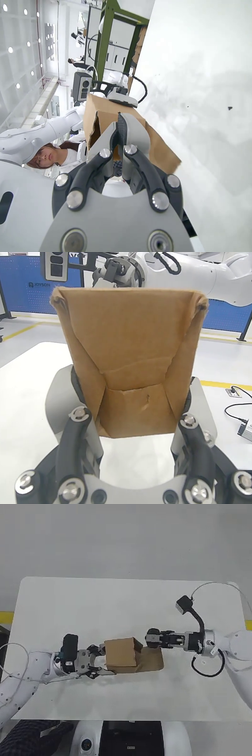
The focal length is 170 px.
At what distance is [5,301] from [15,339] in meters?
1.38

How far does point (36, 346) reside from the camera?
2.203ft

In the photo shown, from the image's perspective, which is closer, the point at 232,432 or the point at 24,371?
the point at 24,371

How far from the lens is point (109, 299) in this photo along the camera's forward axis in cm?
7.8

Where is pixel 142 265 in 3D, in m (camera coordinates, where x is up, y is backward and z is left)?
(0.191, -0.282, -0.028)

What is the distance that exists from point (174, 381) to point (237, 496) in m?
0.06

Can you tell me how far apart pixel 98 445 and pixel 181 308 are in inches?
3.33

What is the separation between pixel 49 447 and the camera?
302 millimetres

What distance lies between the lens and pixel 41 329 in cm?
279.6

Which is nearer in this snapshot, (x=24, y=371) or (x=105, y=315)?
(x=105, y=315)

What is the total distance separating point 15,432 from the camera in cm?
32.3

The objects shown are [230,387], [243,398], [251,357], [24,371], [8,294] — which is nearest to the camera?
[24,371]

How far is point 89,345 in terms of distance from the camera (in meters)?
0.09

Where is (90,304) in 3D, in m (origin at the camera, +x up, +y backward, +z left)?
(0.034, -0.079, 0.016)

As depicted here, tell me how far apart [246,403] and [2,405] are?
1.69 meters

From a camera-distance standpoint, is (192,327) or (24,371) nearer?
(192,327)

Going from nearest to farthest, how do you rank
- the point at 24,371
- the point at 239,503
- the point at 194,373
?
the point at 239,503, the point at 24,371, the point at 194,373

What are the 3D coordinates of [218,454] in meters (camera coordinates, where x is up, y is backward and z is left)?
(-0.038, -0.080, -0.046)

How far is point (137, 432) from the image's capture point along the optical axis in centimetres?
11.6

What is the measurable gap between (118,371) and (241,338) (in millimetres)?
3619

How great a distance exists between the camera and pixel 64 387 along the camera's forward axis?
88mm

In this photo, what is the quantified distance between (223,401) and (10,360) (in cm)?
219.2

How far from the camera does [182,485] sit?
0.06 m
